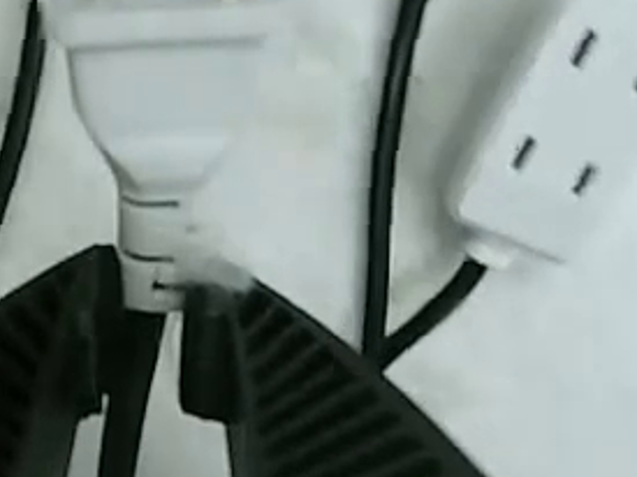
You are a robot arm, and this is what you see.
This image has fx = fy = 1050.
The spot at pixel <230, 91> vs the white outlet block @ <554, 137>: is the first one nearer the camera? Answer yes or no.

Yes

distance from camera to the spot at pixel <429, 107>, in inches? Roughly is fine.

8 in

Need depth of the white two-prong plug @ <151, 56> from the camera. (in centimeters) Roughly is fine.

12 cm

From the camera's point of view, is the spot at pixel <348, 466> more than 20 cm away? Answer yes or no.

No

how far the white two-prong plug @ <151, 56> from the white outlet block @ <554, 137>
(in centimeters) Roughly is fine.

10 cm

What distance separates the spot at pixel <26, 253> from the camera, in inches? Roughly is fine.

9 in

